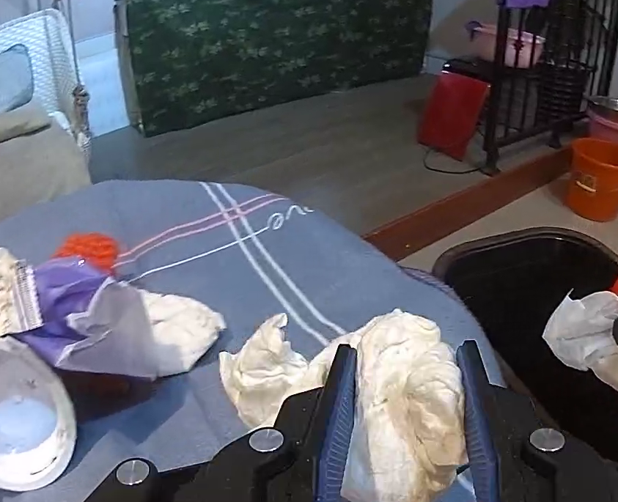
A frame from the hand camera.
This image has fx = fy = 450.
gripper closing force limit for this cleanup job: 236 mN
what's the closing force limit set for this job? 236 mN
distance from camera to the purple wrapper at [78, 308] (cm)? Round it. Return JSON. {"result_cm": 22}
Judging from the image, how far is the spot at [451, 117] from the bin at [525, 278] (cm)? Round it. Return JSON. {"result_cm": 133}
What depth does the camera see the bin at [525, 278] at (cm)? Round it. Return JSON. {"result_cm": 46}
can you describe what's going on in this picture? a black gripper holds a crumpled off-white wad over a table with a blue-grey cloth and some litter on it, with a black bin to the right and a room with a green patterned cloth behind.
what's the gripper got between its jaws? it's holding a crumpled, off-white wad that looks like tissue or cloth.
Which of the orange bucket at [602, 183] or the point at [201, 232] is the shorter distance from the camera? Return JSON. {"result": "point at [201, 232]"}
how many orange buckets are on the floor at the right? just one
